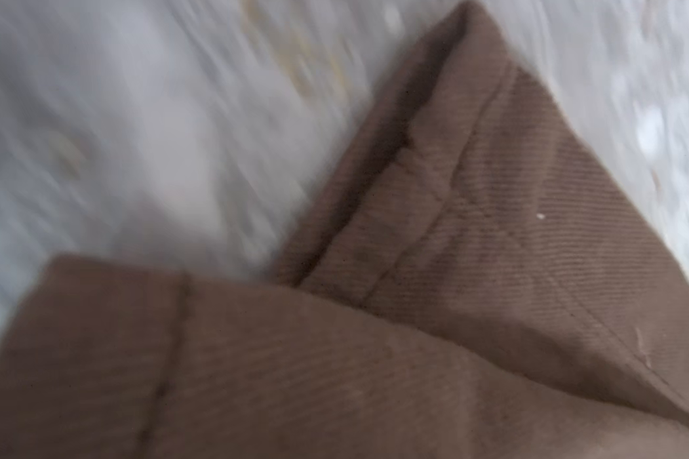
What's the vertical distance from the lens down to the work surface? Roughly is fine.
~3 inches
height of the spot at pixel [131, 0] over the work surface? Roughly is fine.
~0 inches
